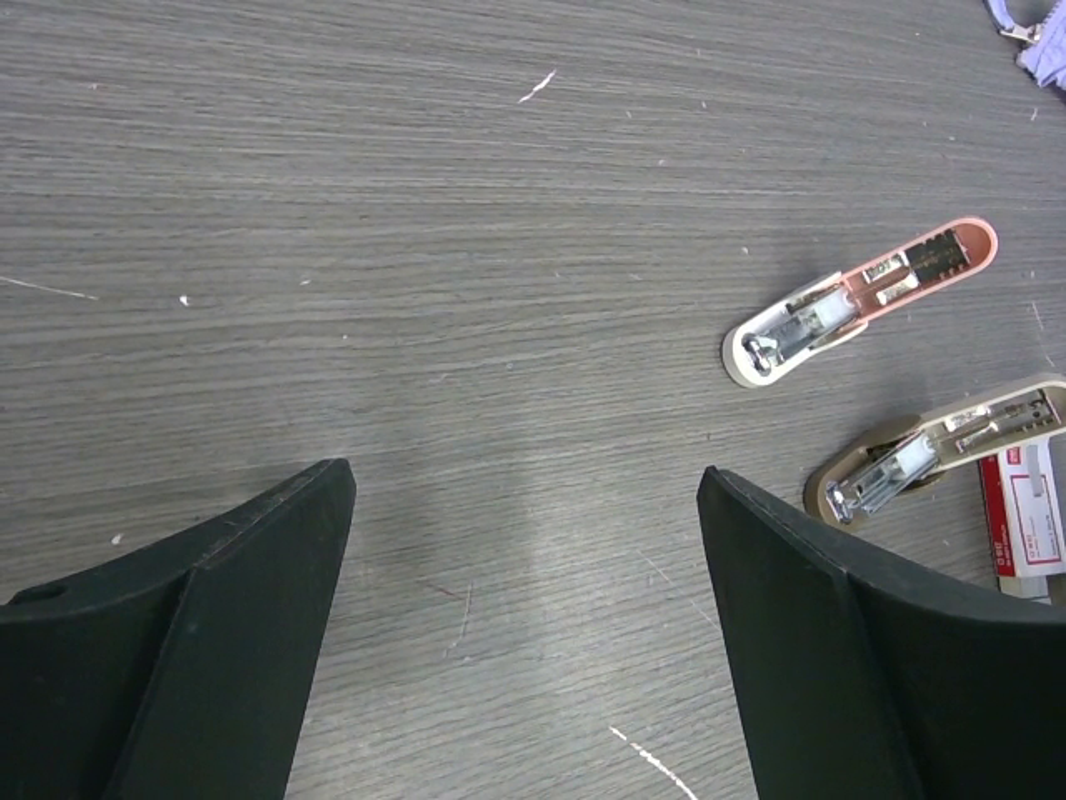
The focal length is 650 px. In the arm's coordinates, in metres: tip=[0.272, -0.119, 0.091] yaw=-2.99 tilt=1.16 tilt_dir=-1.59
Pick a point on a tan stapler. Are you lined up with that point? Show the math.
Tan stapler: at (933, 455)
Going straight down, the gripper lands at: (439, 504)
Offset right in the image ~ 0.212 m
Offset up in the image ~ 0.028 m
Image right, in the arm's axes = (cos(yaw), sin(yaw)) = (cos(-2.99), sin(-2.99)) = (-0.989, -0.151)
Image up, in the arm's axes = (-sin(yaw), cos(yaw)) = (0.151, -0.989)
Move = offset right * image right + offset up * image up = 0.212 * (-0.989, -0.151) + 0.028 * (0.151, -0.989) = (-0.205, -0.060) m
Goal = tip + move = (0.272, -0.119) + (-0.205, -0.060) = (0.067, -0.179) m
Distance to move = sqrt((-0.205)**2 + (-0.060)**2) = 0.214 m
Lined up (within 0.02 m)? 0.214 >= 0.02, so no
